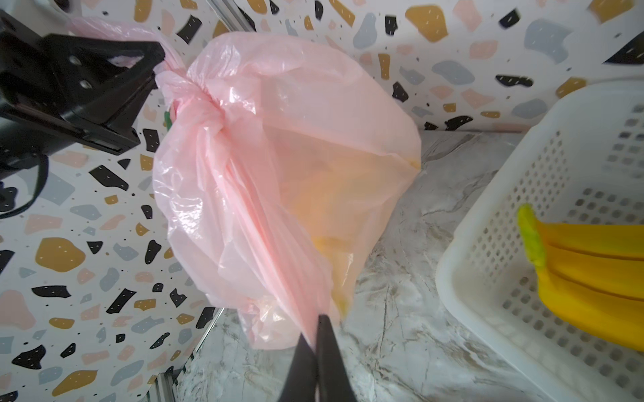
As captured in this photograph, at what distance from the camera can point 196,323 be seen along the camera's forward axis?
58.5 centimetres

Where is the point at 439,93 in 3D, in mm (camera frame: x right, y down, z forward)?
(209, -168, 383)

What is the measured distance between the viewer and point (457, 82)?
353 millimetres

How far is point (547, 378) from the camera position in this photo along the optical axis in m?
0.156

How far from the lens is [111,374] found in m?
0.486

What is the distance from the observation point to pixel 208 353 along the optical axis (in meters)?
0.491

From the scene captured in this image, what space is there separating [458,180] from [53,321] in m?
0.752

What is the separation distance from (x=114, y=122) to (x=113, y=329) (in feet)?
1.622

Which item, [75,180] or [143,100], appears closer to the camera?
[143,100]

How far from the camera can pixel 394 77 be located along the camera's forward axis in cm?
40.5

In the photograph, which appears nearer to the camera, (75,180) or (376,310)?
(376,310)

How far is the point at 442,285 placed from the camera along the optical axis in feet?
0.701

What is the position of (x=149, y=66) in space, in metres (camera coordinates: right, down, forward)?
(-0.137, -0.101, 0.184)

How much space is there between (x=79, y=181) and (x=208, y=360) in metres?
0.408

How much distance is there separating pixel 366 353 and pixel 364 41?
456mm

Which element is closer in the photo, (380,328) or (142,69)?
(142,69)

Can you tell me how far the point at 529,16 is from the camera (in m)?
0.250
